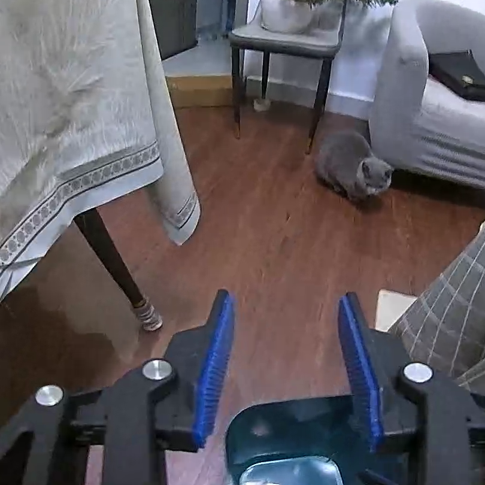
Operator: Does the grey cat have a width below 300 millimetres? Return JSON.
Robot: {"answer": true}
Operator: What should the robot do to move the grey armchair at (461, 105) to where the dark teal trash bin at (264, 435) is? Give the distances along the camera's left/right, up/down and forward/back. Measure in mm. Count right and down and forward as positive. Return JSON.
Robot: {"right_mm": -619, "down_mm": 679, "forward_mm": -617}
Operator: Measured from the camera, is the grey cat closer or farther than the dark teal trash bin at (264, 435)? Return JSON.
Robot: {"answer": "farther"}
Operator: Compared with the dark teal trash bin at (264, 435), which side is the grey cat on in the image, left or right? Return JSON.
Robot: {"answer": "right"}
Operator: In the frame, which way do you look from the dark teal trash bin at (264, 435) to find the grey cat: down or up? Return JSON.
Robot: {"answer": "up"}
